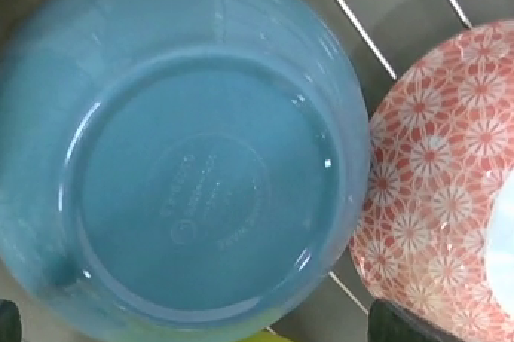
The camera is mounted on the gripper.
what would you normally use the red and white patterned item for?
it's normally used for holding or serving food.
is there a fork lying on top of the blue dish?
no, there's no fork on top of it.
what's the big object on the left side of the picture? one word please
bowl
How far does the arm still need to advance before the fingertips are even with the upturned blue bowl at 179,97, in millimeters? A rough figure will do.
Along the tool axis, the upturned blue bowl at 179,97 sits beyond the tool tip by 29 mm.
